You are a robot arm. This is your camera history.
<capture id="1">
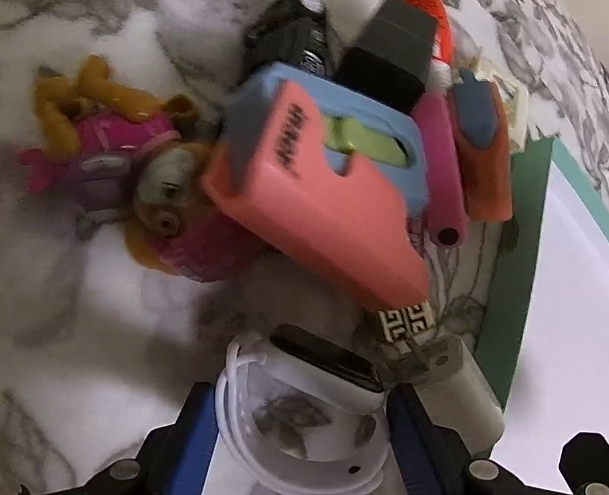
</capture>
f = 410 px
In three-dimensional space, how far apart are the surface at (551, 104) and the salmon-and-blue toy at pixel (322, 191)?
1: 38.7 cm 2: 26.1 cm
2
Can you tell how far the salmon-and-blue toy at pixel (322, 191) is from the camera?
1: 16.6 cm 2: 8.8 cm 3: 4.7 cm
2
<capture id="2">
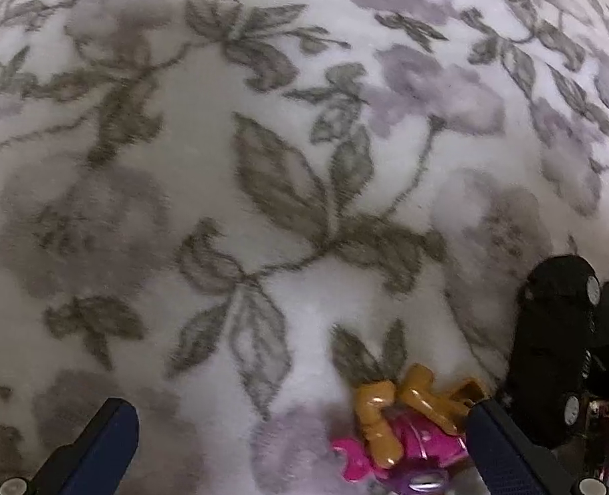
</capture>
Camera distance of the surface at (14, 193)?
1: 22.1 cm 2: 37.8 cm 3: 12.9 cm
3
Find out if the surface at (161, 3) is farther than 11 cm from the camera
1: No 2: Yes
2
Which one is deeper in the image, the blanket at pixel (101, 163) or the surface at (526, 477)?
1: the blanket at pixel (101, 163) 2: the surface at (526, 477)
1
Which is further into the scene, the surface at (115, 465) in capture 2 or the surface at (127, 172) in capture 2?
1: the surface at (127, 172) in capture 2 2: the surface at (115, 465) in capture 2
1
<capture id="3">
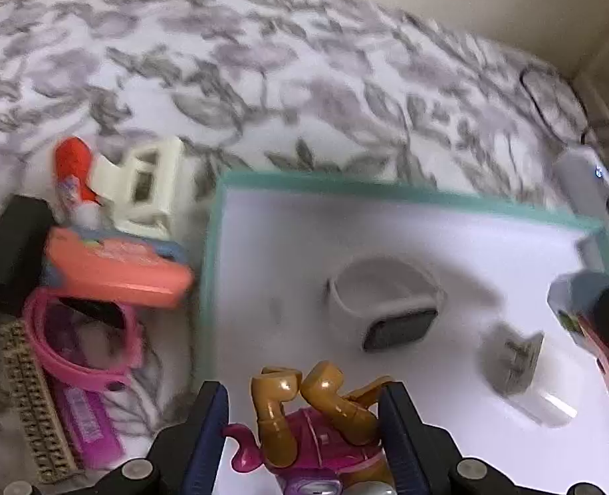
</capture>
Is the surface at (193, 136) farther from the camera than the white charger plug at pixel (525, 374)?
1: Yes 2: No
1
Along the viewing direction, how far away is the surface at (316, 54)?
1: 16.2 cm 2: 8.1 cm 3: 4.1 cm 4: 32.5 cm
4
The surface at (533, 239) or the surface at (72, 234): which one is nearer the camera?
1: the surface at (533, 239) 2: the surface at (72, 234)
2
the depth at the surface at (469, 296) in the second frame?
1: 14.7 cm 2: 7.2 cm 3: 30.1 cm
1
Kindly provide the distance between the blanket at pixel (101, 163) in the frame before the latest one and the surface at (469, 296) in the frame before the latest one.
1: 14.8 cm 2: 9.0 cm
1
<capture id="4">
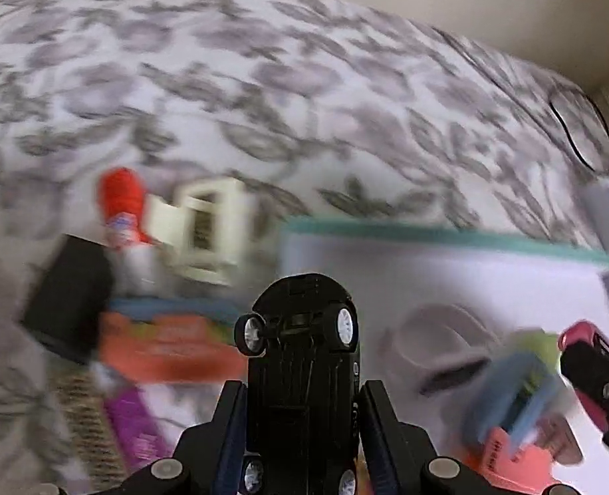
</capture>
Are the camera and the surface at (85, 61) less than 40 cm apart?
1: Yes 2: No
1
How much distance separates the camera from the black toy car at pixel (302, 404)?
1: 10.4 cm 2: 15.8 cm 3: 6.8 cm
1
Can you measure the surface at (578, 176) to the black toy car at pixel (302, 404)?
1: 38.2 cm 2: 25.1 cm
1
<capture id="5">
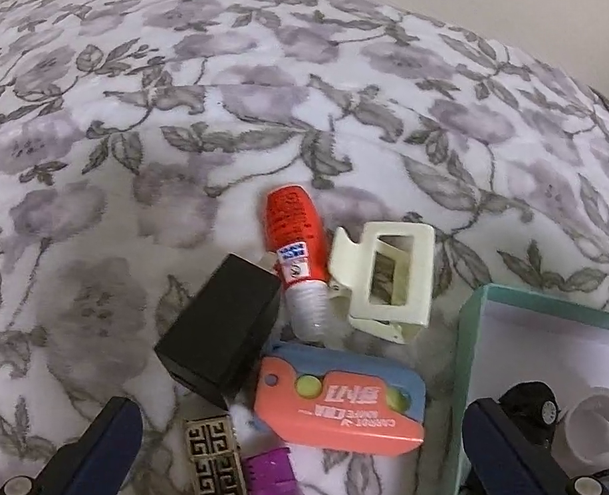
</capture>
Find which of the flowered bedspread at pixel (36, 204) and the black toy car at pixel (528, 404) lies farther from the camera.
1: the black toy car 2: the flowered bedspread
2
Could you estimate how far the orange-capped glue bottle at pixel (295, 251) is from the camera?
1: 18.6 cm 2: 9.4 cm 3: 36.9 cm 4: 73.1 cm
1
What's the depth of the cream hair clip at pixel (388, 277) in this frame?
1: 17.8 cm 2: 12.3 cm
1
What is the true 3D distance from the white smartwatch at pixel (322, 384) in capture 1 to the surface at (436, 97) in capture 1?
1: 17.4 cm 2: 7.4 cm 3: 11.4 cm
3
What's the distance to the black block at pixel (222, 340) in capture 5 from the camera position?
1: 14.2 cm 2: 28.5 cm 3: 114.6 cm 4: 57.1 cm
1
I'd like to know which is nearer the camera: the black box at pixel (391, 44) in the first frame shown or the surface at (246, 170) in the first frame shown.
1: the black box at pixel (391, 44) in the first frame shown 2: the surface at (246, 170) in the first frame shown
2
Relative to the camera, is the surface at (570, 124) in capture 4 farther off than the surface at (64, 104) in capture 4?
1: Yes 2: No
1
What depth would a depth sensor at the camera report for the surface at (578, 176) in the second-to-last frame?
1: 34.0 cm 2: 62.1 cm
1
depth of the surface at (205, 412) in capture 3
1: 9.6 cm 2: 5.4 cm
1
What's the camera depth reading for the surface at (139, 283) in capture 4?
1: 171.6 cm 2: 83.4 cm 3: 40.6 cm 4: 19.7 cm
4
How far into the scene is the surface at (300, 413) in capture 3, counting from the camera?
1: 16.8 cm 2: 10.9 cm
2
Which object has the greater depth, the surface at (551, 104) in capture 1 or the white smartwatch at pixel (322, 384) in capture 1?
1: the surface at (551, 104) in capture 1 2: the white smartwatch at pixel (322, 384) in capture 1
1
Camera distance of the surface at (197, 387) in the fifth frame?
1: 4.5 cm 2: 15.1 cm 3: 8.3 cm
2
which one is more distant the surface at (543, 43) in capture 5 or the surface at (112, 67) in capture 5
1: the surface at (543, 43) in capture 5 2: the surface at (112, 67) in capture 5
1
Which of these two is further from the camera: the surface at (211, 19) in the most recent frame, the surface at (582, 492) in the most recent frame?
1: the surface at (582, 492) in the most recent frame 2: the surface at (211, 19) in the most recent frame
2
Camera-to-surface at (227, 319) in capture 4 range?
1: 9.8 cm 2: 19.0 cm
2
